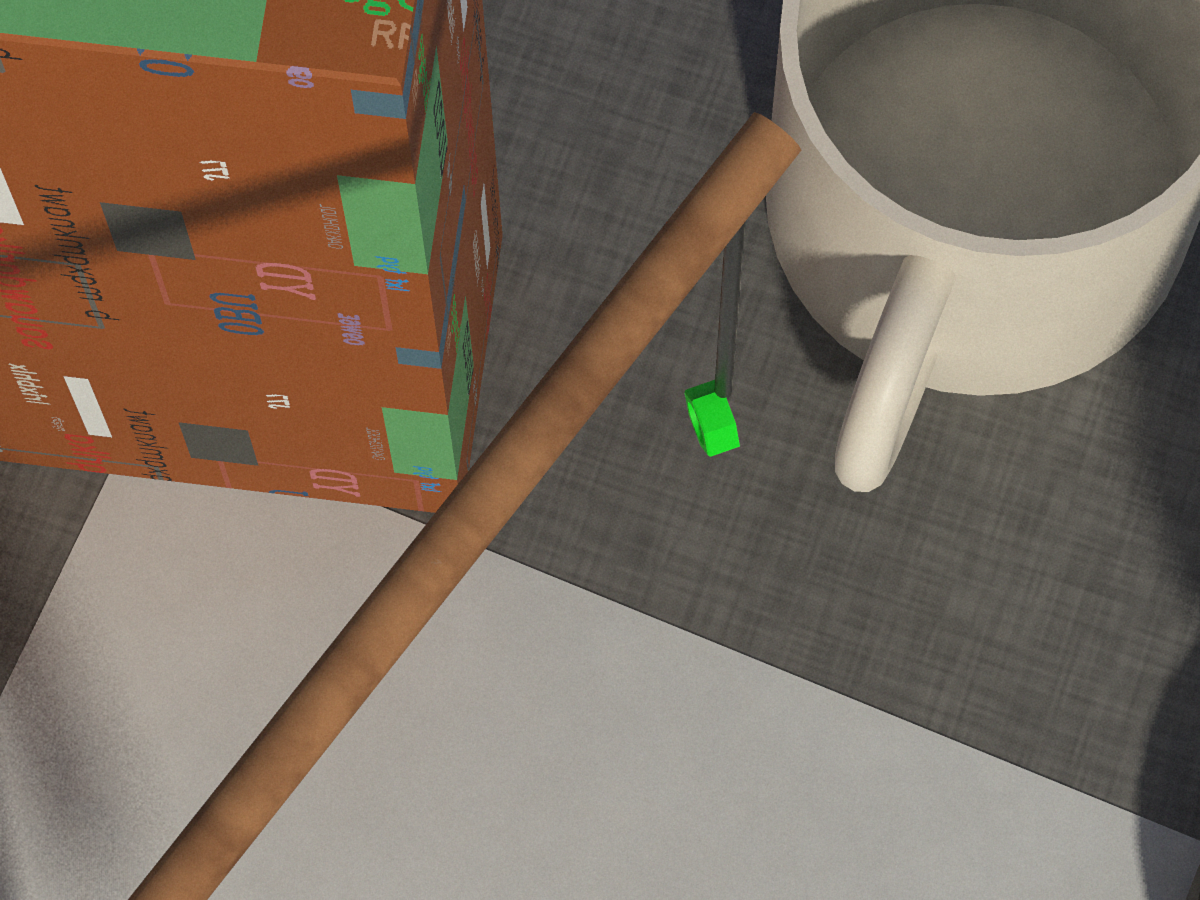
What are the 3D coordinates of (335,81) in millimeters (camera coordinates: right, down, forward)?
(-37, -52, 531)

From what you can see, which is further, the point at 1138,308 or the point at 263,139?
the point at 1138,308

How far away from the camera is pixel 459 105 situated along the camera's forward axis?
0.621 m

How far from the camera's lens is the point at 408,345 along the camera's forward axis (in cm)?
63.5

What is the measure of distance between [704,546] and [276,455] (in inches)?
3.36

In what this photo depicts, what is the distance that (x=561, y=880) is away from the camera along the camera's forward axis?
70.5cm

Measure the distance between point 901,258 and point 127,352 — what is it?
0.140m

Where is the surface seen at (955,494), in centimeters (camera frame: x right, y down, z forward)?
(6.9, 0.9, 72.8)

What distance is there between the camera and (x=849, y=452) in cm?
67.7

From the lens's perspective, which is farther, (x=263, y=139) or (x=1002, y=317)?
(x=1002, y=317)

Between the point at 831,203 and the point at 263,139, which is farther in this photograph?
the point at 831,203

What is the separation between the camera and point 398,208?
575mm

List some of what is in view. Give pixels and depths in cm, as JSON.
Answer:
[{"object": "mug", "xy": [983, 163], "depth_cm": 74.5}]

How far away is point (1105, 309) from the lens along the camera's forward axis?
2.302ft

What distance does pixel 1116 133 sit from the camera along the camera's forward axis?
74.7 cm

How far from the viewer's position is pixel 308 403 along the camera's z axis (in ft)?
2.205

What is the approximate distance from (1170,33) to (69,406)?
0.221 metres
